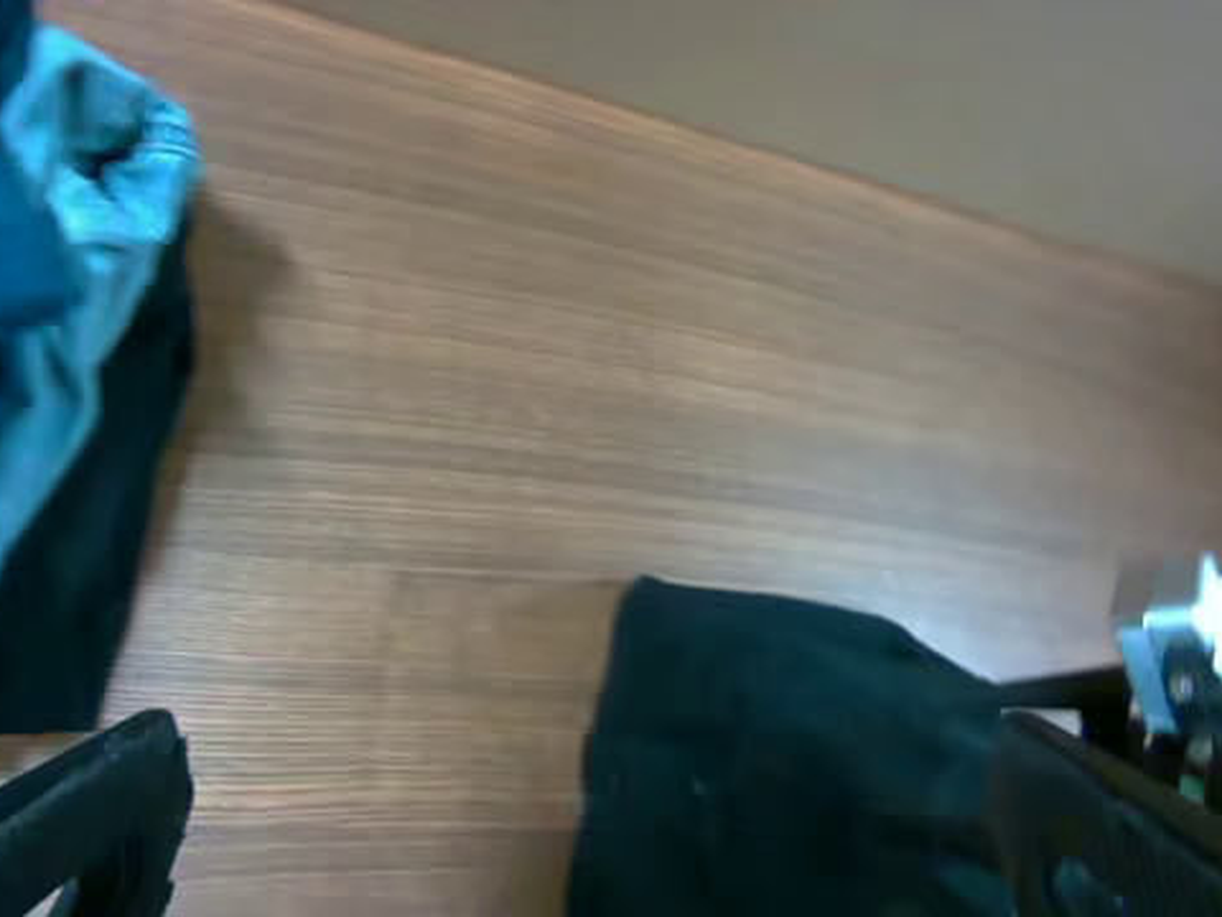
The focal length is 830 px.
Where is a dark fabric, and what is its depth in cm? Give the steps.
Position in the image: (59, 610)
Opposite edges: (21, 732), (169, 247)
Span in the image = sqrt((169 - 21)**2 + (732 - 247)**2) = 507 px
Actual span ~ 18.7 cm
Distance from the camera = focal length * actual span / span in the image = 830 * 18.7 / 507 = 30.6 cm
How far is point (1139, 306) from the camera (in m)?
0.600
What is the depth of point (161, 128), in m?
0.283
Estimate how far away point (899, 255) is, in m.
0.524
